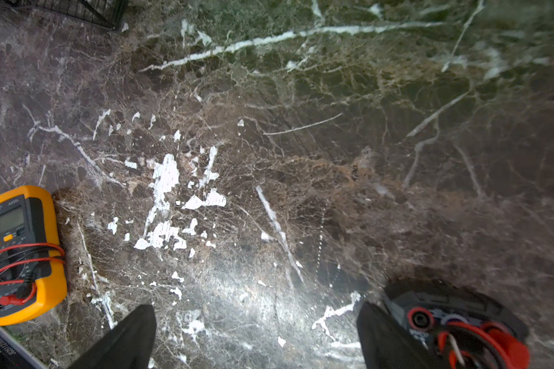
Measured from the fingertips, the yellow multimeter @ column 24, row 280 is 0.282 m away.
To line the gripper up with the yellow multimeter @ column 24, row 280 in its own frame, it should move 0.246 m left and 0.092 m down.
